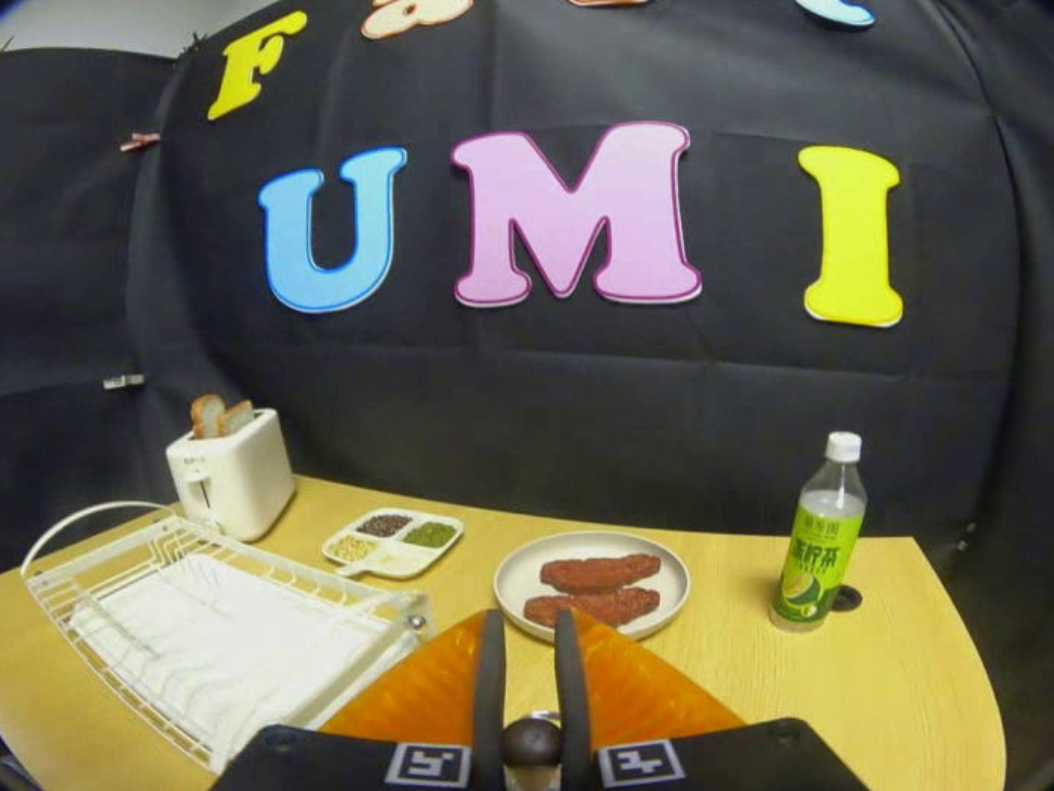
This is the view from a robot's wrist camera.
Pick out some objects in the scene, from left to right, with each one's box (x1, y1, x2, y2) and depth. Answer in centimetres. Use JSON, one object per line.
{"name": "white dish rack", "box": [21, 501, 432, 773], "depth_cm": 36.3}
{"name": "white toaster", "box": [166, 409, 294, 542], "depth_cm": 56.0}
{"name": "bread slice", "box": [190, 394, 225, 439], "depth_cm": 59.4}
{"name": "colorful letter cutout", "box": [258, 146, 406, 312], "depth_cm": 74.7}
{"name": "white divided tray", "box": [322, 507, 464, 578], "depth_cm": 54.3}
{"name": "colorful letter cutout", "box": [451, 122, 702, 308], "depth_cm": 58.5}
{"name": "white plate", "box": [494, 531, 690, 642], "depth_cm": 49.5}
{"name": "brown meat piece", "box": [524, 587, 660, 628], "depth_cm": 42.7}
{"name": "brown meat piece", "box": [541, 554, 660, 595], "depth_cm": 48.6}
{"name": "green plastic bottle", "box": [770, 432, 867, 632], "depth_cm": 34.5}
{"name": "colorful letter cutout", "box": [797, 146, 903, 326], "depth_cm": 55.7}

